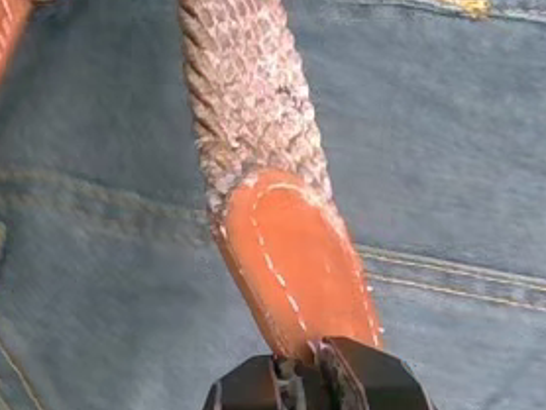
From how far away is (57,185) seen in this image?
7.83 inches

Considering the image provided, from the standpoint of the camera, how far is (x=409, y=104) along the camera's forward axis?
23.1 cm

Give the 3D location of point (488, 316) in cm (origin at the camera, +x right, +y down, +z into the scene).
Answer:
(6.4, 3.3, 22.9)

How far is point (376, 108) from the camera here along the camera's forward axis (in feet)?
0.75

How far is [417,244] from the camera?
22.6 cm

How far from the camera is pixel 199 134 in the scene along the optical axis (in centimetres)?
10.8

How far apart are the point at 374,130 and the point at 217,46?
0.12 metres

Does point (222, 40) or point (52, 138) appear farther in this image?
point (52, 138)

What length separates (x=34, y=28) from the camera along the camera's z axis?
201mm

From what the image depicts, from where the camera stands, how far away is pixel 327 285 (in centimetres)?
10.8

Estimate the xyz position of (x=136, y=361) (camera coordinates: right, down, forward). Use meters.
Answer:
(-0.036, 0.041, 0.199)

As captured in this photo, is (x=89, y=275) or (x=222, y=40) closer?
(x=222, y=40)

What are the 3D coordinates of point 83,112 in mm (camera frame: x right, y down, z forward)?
(-49, -24, 203)

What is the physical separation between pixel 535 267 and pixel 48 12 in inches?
6.17

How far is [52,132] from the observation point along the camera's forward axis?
0.20 meters

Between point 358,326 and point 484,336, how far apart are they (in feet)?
0.43

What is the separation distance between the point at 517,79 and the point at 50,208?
14.4 cm

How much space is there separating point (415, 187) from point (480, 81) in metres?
0.04

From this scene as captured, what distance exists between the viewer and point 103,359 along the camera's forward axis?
0.20m
